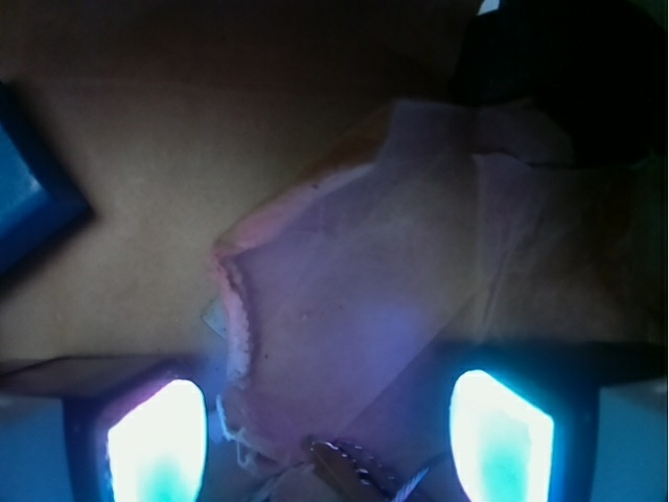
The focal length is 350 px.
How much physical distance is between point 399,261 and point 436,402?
1.27 inches

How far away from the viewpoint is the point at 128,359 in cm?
6.1

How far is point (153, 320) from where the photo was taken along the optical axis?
6.4cm

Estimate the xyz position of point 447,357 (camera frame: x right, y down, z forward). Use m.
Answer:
(0.028, 0.022, 0.075)

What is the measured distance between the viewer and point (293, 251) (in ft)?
0.213

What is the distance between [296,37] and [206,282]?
52mm

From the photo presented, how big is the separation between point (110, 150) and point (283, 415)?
0.061 meters

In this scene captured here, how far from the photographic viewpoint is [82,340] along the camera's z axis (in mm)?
61

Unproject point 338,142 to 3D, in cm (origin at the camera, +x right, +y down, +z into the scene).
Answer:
(0.4, -2.3, 7.0)

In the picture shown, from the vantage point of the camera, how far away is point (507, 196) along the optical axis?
0.071m

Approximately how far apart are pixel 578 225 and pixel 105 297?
95 millimetres

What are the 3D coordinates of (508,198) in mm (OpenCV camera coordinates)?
(40, -12, 71)

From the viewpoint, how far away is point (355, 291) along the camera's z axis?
7.0 cm

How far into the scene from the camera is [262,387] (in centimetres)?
6.8

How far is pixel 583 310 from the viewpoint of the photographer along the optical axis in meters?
0.070

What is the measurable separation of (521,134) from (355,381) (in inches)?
2.38

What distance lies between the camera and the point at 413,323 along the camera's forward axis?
0.073 m

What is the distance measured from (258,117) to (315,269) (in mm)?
32
